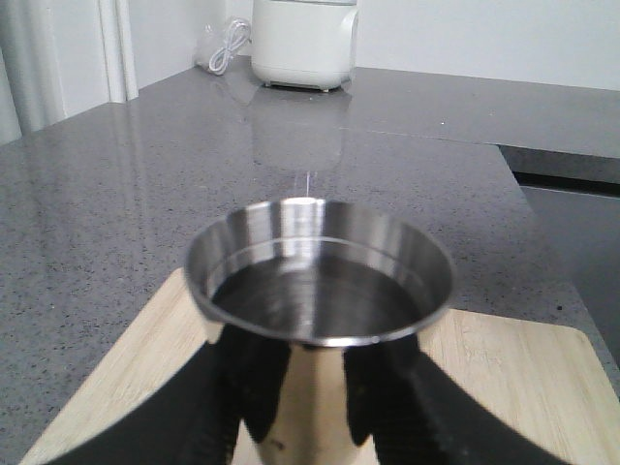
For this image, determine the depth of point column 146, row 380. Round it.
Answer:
About 25 cm
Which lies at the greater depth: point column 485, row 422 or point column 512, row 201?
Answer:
Point column 512, row 201
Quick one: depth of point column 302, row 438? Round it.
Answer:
About 9 cm
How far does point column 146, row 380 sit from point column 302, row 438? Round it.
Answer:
About 19 cm
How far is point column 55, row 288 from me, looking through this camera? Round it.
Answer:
About 34 cm
